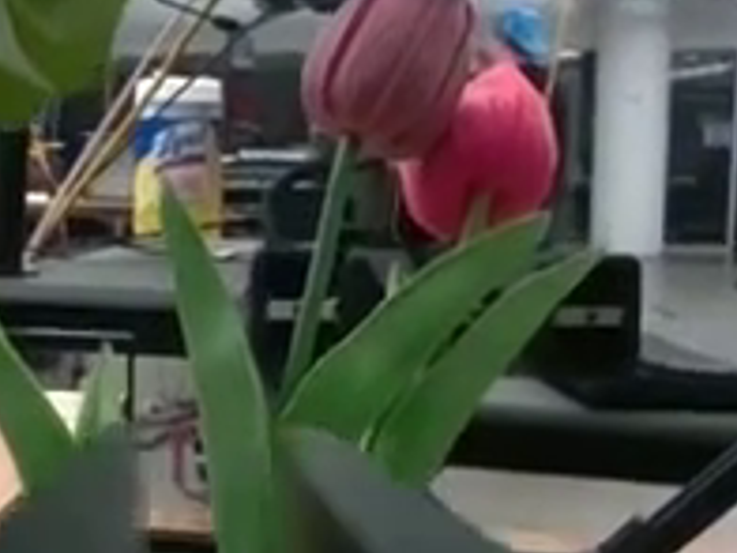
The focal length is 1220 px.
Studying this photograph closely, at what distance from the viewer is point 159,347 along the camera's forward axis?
3.671 ft

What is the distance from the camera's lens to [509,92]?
313 mm

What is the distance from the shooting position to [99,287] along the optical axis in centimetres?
113.3

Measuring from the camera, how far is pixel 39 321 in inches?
44.00

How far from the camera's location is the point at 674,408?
1013 millimetres

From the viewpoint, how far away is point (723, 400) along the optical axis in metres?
1.017

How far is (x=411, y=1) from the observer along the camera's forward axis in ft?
0.971
